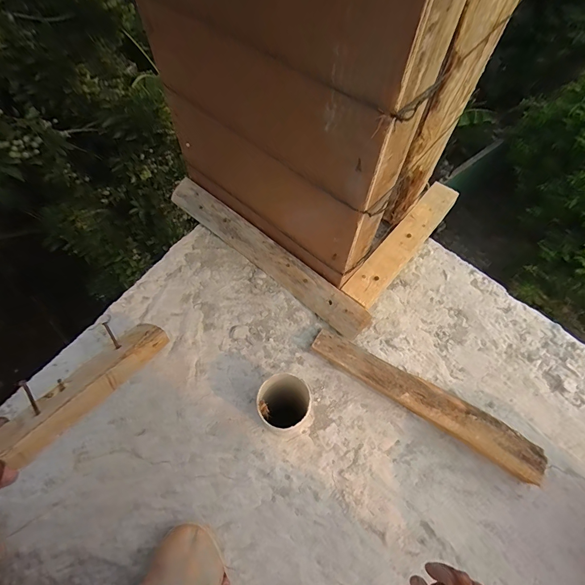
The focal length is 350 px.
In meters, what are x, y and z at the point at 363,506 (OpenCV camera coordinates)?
(0.102, 0.308, 0.501)

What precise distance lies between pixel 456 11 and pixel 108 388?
523 mm

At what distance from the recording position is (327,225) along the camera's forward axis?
1.671ft

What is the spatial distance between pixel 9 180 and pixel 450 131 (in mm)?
2414

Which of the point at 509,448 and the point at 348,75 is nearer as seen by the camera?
the point at 348,75

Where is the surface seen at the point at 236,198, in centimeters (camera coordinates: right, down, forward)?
(-10.7, -18.1, 66.7)

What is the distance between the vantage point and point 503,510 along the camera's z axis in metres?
0.504

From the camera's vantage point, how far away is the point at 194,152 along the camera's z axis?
2.073 ft

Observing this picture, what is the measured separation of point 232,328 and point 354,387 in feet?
0.758

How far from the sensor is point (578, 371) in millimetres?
597

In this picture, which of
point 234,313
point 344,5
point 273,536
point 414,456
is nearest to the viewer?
point 344,5

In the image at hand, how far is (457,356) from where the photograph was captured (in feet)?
2.009

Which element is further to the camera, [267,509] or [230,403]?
[230,403]

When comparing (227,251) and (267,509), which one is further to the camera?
(227,251)

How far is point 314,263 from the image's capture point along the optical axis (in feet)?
1.969

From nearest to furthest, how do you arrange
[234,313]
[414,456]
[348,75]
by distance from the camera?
[348,75] → [414,456] → [234,313]

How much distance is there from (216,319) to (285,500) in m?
0.304

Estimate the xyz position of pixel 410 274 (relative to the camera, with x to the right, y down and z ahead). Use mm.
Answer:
(230, -34, 677)

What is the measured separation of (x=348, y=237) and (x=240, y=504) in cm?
40.8

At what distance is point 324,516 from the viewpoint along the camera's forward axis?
49.4 centimetres

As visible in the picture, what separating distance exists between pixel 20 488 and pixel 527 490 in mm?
738

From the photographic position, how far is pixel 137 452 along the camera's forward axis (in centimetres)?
52.4

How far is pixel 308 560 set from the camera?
0.472m
